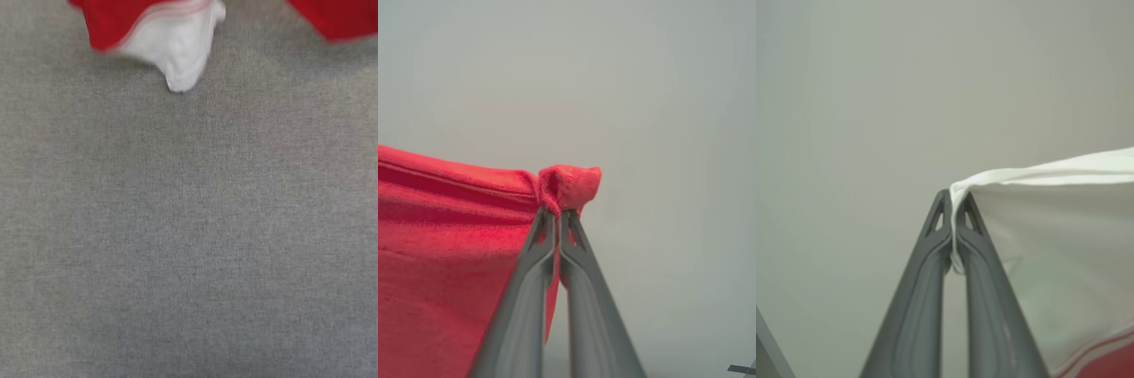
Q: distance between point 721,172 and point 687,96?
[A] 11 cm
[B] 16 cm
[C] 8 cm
A
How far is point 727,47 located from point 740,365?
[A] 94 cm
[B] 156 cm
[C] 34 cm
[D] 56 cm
D
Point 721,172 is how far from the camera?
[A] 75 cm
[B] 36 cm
B
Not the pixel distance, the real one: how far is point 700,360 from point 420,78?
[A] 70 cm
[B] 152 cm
A
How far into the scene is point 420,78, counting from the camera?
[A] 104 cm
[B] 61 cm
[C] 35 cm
C
